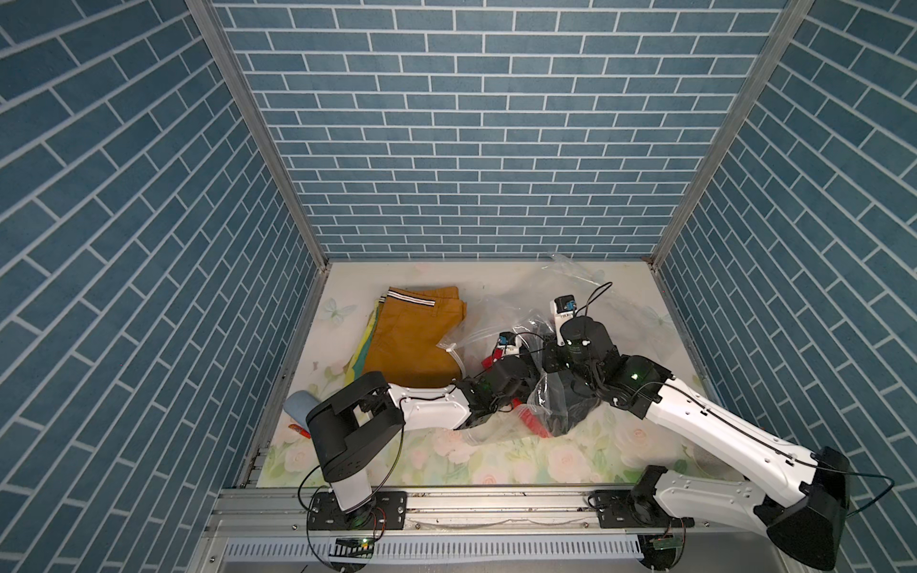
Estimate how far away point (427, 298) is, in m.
0.95
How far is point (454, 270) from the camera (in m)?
1.21
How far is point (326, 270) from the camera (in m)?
1.23
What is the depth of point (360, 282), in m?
1.17
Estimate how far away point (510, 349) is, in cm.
78.9
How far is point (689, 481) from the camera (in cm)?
60.5
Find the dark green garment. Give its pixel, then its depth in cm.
(357, 373), 87.4 cm
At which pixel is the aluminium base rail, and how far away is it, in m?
(449, 530), 0.731 m
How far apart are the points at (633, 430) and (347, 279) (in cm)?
96.3
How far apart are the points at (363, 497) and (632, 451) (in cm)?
61.6
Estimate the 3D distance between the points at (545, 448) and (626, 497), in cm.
19.4
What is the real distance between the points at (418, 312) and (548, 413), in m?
0.41
